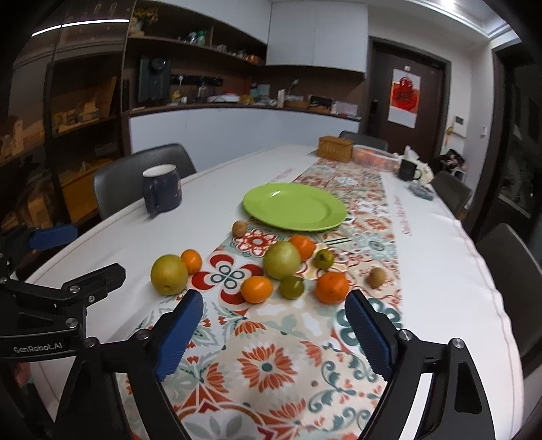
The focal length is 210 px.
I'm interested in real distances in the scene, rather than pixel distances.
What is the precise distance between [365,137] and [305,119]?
0.812m

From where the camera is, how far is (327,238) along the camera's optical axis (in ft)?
1.206

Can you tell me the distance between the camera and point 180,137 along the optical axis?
1.044m

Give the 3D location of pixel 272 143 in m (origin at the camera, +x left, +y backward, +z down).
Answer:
(0.014, -2.095, -0.966)

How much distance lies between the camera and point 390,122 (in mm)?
1860

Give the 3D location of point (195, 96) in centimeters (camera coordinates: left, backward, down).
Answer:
(67.4, -141.3, -117.0)

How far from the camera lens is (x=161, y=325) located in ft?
0.246

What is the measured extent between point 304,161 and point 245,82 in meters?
1.892

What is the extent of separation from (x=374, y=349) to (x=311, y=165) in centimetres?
80.1

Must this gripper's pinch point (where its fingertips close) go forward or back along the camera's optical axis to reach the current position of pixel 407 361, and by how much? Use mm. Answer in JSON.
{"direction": "back", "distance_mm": 76}

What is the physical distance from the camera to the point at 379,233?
1.307 ft

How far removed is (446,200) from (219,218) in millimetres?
889

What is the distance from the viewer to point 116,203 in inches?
16.54

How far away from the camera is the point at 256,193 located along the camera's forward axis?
0.471m

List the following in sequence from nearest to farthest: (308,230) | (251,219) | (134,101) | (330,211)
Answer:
1. (308,230)
2. (251,219)
3. (330,211)
4. (134,101)

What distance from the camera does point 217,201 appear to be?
1.520 ft

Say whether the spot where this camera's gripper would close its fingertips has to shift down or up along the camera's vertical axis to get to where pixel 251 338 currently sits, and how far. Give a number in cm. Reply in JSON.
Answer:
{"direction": "down", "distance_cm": 7.5}

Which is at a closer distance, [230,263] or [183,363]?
[183,363]

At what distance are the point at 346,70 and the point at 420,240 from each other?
6.378 ft

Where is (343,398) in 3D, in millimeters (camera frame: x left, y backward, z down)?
(-65, -143, 156)

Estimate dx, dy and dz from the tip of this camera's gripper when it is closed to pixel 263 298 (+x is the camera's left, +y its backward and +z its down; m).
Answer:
(0.013, -0.102, 0.038)

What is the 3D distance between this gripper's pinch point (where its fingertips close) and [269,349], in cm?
10.3

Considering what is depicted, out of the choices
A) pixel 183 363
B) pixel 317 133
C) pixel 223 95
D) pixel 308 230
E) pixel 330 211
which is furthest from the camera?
pixel 317 133

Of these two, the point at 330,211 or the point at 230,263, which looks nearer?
the point at 230,263

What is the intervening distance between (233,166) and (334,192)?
37.8 centimetres

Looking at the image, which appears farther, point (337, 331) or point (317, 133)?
point (317, 133)

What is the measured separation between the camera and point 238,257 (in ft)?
1.014
